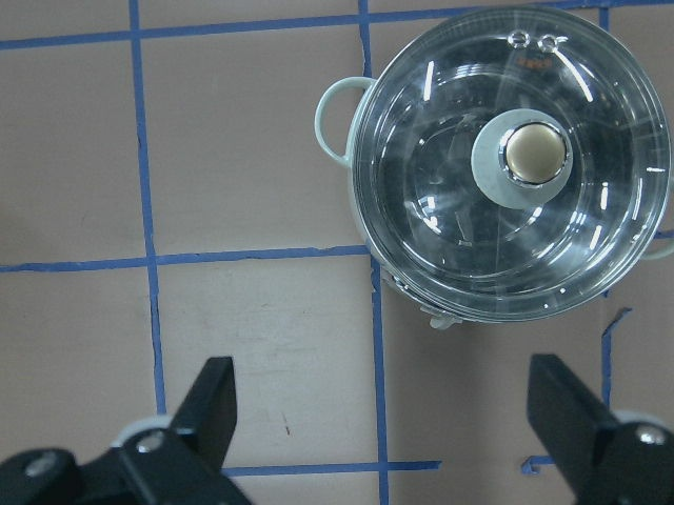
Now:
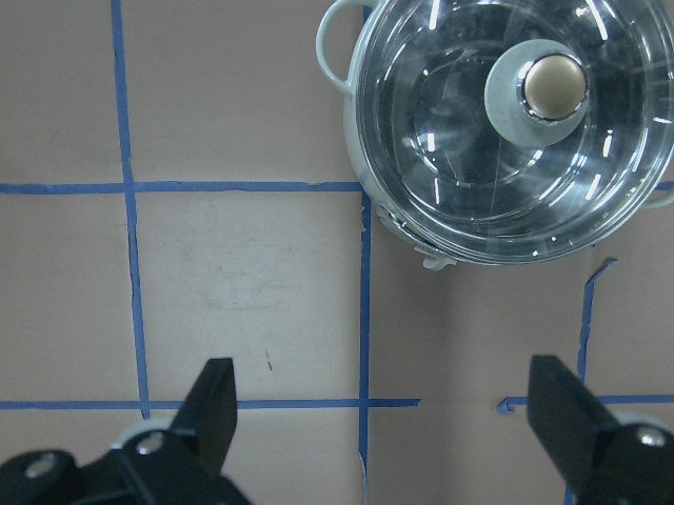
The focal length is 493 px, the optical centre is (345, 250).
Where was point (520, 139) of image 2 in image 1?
[509, 202]
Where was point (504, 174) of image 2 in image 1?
[506, 231]
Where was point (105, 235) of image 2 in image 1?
[129, 306]
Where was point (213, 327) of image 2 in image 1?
hidden
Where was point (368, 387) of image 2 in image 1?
[386, 450]
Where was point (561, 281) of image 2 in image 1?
[576, 334]
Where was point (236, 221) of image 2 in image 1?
[251, 288]
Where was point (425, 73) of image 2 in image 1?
[422, 141]
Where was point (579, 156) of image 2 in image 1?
[578, 212]
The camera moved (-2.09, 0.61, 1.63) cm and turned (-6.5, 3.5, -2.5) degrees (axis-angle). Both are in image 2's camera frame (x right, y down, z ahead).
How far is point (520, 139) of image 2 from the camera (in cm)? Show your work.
Match in image 1: (509, 202)
Lens distortion: small
Without the rotation = (509, 202) rotated by (6.5, -3.5, 2.5) degrees = (482, 153)
Shift in x = 482 − 520 = -38 px
Pixels from centre = 482 − 345 = 137 px
Depth = (focal length × move right − pixels from centre × move ahead) ÷ shift = (493 × (-2.09) − 137 × 1.63) ÷ (-38) = (-1030.37 − 223.31) ÷ (-38) = -1253.68 ÷ (-38) = 33.0 cm
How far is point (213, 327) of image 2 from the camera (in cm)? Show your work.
Match in image 1: hidden, so can't triangulate
Depth by eye ≈ 52.5 cm
